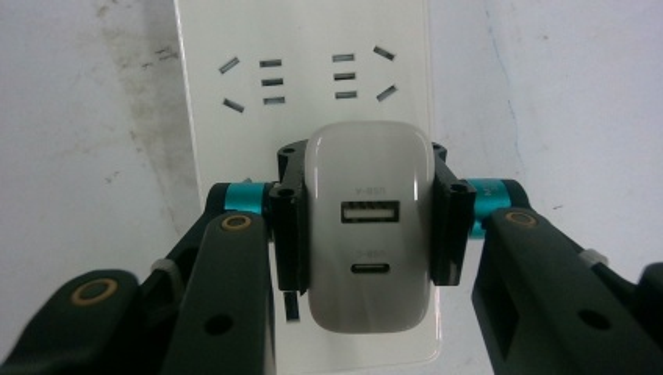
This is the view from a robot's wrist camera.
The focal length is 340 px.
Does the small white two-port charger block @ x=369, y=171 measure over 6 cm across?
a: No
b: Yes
a
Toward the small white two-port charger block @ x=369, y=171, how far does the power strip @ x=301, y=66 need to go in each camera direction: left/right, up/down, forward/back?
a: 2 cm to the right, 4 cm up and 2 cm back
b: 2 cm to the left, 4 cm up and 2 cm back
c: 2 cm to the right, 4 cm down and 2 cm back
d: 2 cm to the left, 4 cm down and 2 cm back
c
